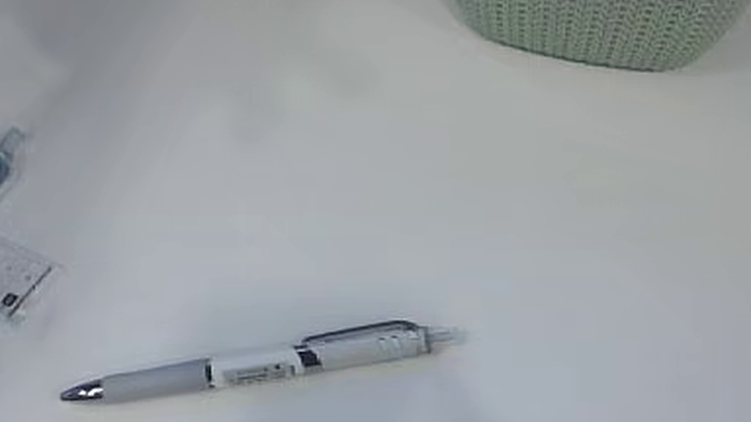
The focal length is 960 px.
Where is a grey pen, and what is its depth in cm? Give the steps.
Pixel: (343, 348)
Edges: (61, 396), (454, 330)
Apparent size = sqrt((454 - 61)**2 + (396 - 330)**2) = 399 px
True size ~ 14.9 cm
Distance from the camera = focal length * true size / apparent size = 960 * 14.9 / 399 = 35.8 cm
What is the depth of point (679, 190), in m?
0.415
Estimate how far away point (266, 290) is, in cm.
38.9
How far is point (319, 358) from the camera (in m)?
0.367
